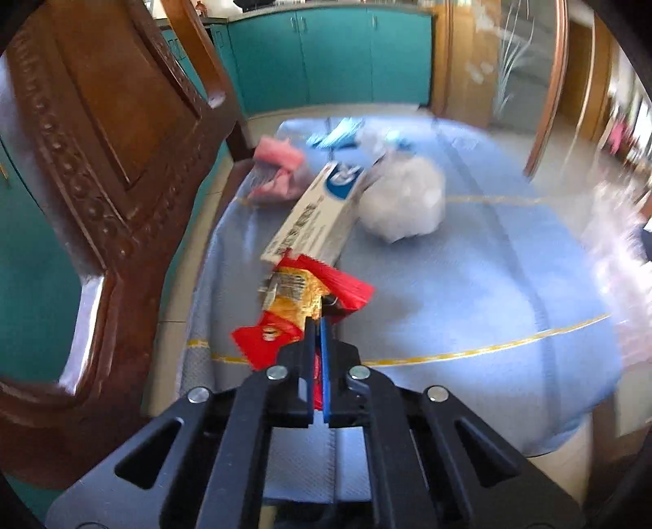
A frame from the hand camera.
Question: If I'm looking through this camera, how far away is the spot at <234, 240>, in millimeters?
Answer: 223

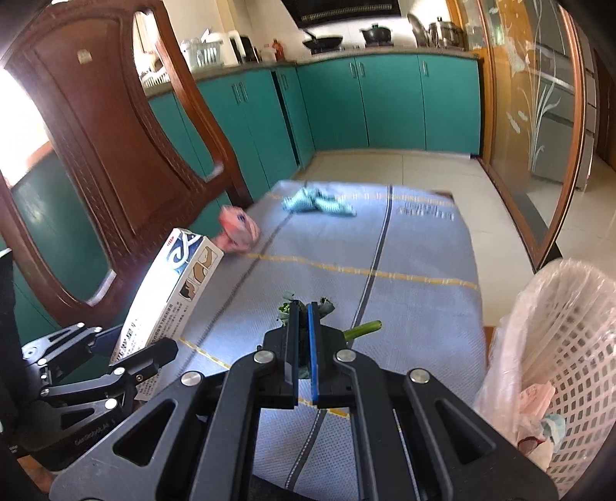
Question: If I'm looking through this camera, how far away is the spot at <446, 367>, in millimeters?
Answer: 163

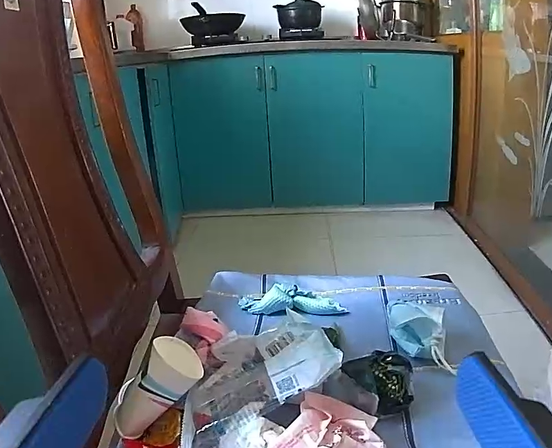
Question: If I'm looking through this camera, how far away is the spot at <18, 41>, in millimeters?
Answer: 295

